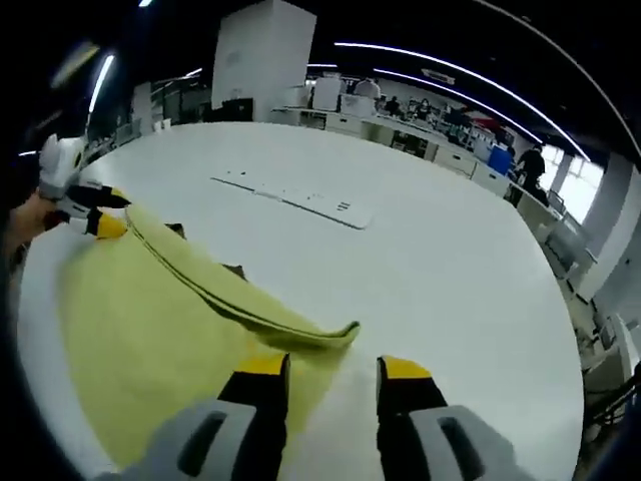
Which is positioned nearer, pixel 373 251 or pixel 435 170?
pixel 373 251

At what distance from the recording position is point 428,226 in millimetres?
290

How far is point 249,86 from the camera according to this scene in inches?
69.74

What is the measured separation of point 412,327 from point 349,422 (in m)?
0.095

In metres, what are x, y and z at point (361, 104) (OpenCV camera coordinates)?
(0.313, -1.542, 1.695)

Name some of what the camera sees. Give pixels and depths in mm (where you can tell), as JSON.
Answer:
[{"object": "garment", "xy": [150, 322]}, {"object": "strip", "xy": [300, 200], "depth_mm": 287}]

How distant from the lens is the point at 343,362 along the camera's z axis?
136 millimetres

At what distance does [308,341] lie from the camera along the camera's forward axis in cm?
13.9

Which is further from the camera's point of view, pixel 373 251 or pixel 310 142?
pixel 310 142

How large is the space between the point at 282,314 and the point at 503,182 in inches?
89.39

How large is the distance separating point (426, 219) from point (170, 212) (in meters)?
0.388

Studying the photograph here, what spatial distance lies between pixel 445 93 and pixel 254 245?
6286 mm

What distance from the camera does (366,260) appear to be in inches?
8.54

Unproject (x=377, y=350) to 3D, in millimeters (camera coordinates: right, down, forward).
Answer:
(35, 69, 145)

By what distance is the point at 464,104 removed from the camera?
352.8 centimetres

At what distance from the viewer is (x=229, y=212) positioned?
24.8 cm

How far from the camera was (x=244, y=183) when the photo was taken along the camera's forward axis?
1.019 feet

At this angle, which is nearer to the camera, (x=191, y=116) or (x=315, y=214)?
(x=315, y=214)
